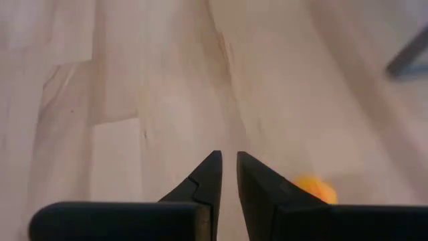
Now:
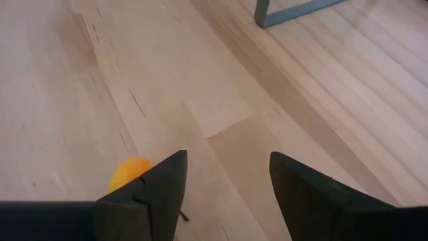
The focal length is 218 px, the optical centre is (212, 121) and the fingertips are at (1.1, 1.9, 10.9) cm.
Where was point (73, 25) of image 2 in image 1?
[213, 37]
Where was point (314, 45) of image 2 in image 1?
out of view
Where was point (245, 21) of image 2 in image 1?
[376, 72]
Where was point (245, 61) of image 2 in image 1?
[368, 114]
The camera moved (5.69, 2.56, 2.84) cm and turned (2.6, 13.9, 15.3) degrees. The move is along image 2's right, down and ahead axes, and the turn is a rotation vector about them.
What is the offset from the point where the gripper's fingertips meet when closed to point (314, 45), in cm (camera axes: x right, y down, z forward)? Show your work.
Same point in image 1: out of view, so can't triangulate
Depth ≈ 21.7 cm
Right of the camera ≈ 10.3 cm
Down from the camera ≈ -7.7 cm
Offset = (right, down, depth) − fingertips = (10.3, -7.7, 21.7) − (1.1, 1.9, 10.9) = (9.2, -9.6, 10.8) cm
Between the fingers? no
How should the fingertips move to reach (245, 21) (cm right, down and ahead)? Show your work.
Same point in image 1: (376, 72)
Lens distortion: small
With the camera's turn undone = (376, 72) rotated by (-2.6, -13.9, -15.3) degrees = (290, 58)
Disparity in x = 290 − 245 = 45 px
Pixels from centre = 290 − 212 = 78 px
Depth = (focal length × move right − pixels from centre × move ahead) ÷ disparity = (218 × 5.69 − 78 × 2.84) ÷ 45 = (1240.42 − 221.52) ÷ 45 = 1018.9 ÷ 45 = 22.6 cm
Right of the camera = (x − centre x) × depth ÷ focal length = (245 − 212) × 22.6 ÷ 218 = 3.4 cm
Down from the camera = (y − centre y) × depth ÷ focal length = (21 − 121) × 22.6 ÷ 218 = -10.4 cm
Offset = (right, down, depth) − fingertips = (3.4, -10.4, 22.6) − (1.1, 1.9, 10.9) = (2.3, -12.3, 11.7) cm
Between the fingers? no
